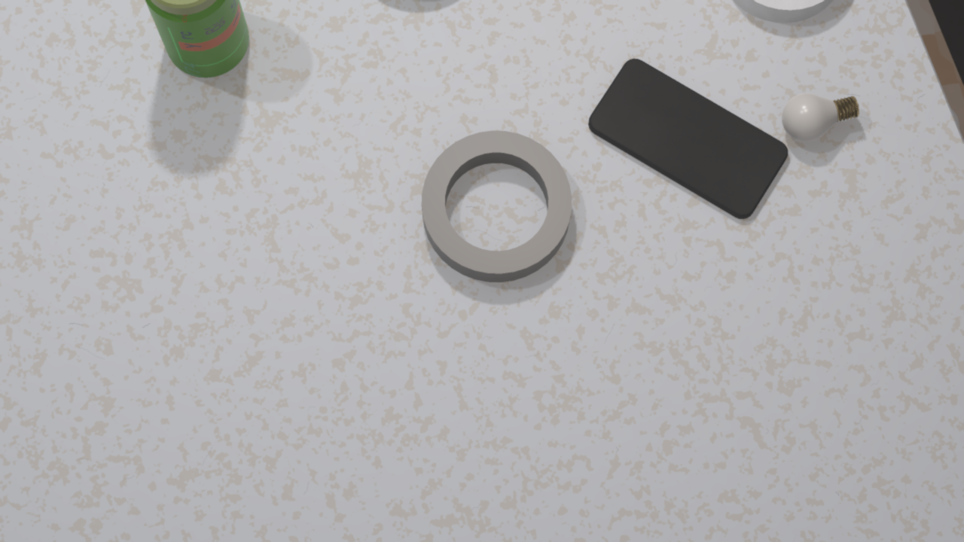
Depth to the phone at pixel (688, 138), please. Answer in feet.
4.4 ft
Estimate how far the bulb at pixel (816, 115) lies from the phone at pixel (688, 138) in the physical scene. Answer in feet.
0.3 ft
What is the distance between the camera and the spot at (735, 190)? Answer in feet.
4.3 ft
Report the depth value at the bulb at pixel (816, 115). Answer in feet.
4.3 ft
